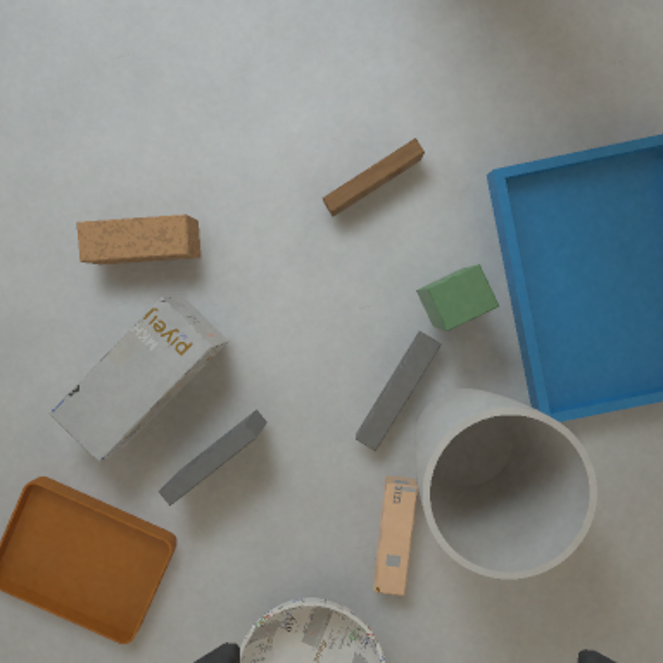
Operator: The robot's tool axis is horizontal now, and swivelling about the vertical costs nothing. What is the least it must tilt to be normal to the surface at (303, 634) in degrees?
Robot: 90
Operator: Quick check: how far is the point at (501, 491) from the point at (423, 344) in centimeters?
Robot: 10
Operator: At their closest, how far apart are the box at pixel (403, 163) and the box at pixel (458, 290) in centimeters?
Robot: 7
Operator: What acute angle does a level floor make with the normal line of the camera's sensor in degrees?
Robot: 87
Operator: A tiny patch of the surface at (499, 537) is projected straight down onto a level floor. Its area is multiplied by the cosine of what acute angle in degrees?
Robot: 87
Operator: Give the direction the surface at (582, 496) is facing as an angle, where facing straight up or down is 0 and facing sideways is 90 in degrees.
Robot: 87
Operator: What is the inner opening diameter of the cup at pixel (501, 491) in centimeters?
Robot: 7
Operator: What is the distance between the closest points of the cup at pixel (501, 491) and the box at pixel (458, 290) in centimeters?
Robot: 4
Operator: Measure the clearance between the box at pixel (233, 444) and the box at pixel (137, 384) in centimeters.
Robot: 3
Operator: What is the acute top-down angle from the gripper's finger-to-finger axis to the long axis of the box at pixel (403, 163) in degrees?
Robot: 33
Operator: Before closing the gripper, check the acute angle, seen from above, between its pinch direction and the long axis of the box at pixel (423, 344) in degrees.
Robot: 59
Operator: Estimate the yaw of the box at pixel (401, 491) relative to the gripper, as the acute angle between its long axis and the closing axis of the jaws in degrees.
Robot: 84
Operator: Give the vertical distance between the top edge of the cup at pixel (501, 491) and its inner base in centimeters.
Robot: 12
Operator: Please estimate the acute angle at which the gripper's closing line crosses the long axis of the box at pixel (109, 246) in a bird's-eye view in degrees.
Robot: 4
